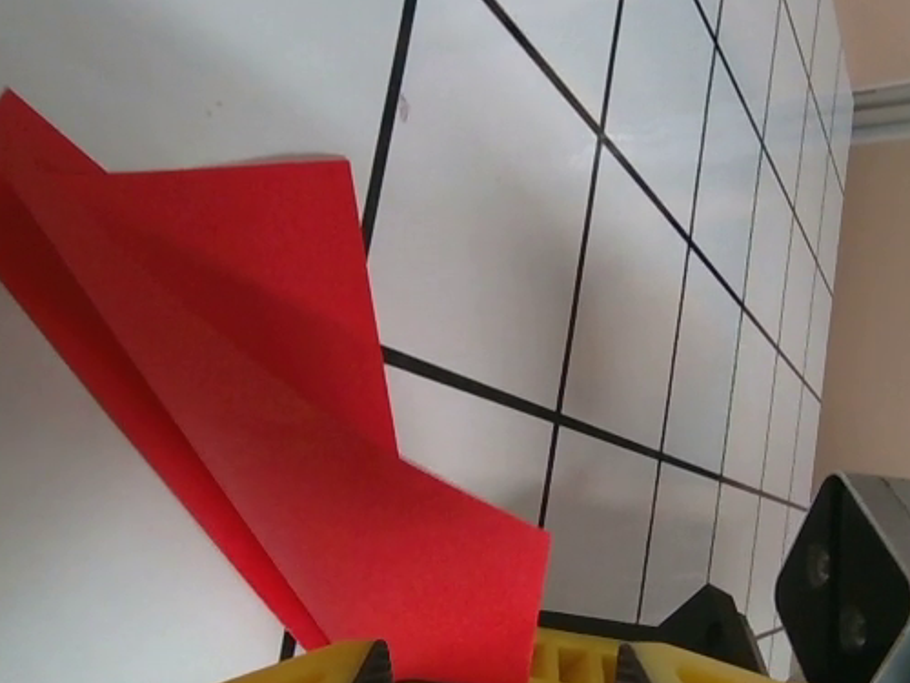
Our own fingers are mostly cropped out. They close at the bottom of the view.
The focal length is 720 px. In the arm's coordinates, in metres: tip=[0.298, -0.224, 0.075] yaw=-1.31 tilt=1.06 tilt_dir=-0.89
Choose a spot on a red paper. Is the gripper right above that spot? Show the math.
Red paper: pixel (321, 503)
Going straight down, the gripper lands at: (191, 583)
Offset right in the picture ≈ 0.011 m
Offset up in the picture ≈ 0.015 m
Picture right, in the arm's axes = (cos(yaw), sin(yaw)) = (cos(-1.31), sin(-1.31)) = (0.258, -0.966)
Picture up, in the arm's axes = (-sin(yaw), cos(yaw)) = (0.966, 0.258)
Move = offset right × picture right + offset up × picture up = 0.011 × (0.258, -0.966) + 0.015 × (0.966, 0.258) = (0.017, -0.007) m
Goal = tip + move = (0.298, -0.224) + (0.017, -0.007) = (0.315, -0.231) m
Length of the move = √(0.017² + (-0.007)²) = 0.018 m
Lined up (within 0.02 m)? 0.018 < 0.02, so yes
